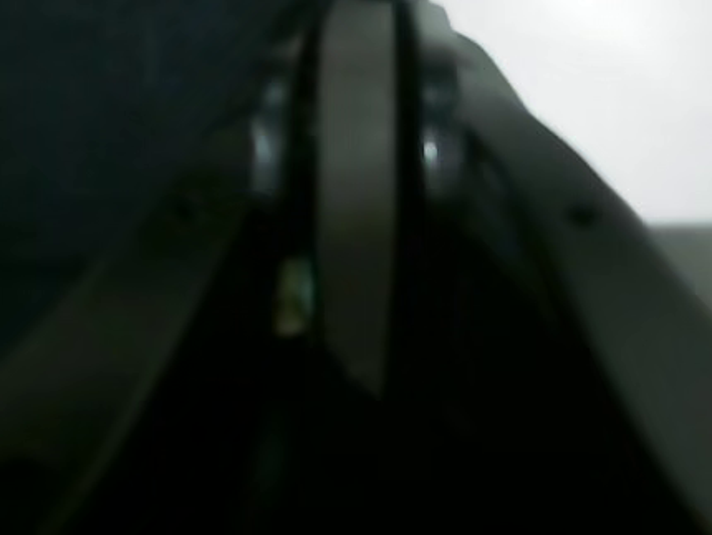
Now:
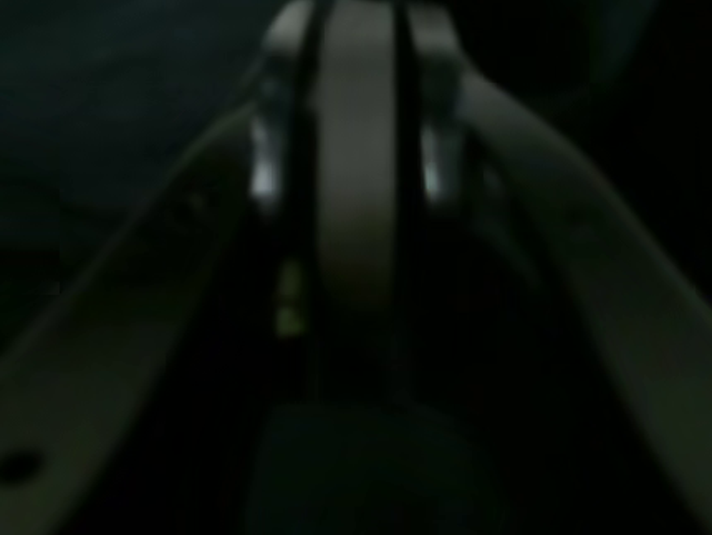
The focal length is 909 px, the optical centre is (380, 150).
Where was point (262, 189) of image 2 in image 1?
on the gripper
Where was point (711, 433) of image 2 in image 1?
on the gripper
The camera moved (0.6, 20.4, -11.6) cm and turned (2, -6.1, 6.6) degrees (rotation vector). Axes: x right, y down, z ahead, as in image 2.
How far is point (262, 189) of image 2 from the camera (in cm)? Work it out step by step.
In image 1: it moves with the camera, so can't triangulate
Depth ≈ 8.9 cm
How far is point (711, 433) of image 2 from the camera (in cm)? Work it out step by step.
In image 1: it moves with the camera, so can't triangulate
Depth ≈ 6.0 cm
